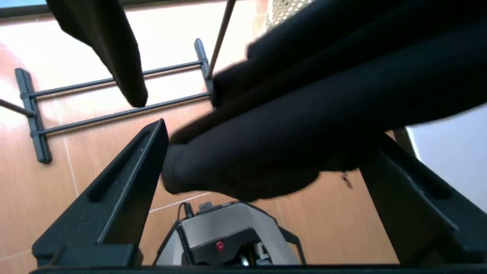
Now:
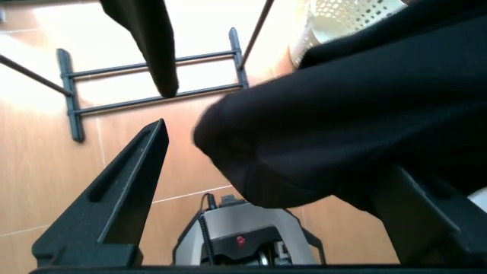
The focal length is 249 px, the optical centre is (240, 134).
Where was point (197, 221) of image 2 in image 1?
[175, 231]
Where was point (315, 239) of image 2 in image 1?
[292, 236]
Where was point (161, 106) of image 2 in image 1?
[131, 120]
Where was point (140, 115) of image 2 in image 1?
[110, 130]
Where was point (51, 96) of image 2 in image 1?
[10, 118]
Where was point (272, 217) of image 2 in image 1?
[249, 219]
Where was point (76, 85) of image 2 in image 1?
[39, 105]
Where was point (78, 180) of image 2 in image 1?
[47, 203]
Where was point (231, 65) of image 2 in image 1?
[199, 75]
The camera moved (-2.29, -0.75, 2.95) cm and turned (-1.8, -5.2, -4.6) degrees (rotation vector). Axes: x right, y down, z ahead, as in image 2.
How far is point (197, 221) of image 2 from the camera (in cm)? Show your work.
In image 1: (175, 231)
Lens distortion: small
Corrected for the turn = (175, 231) rotated by (1.8, 5.2, 4.6) degrees = (192, 216)
Shift in x = 192 - 197 = -5 px, too small to triangulate
Estimated depth ≈ 84.0 cm
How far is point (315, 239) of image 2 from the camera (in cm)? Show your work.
In image 1: (292, 236)
Lens distortion: small
Corrected for the turn = (292, 236) rotated by (1.8, 5.2, 4.6) degrees = (307, 234)
Shift in x = 307 - 315 = -8 px, too small to triangulate
Estimated depth ≈ 91.6 cm
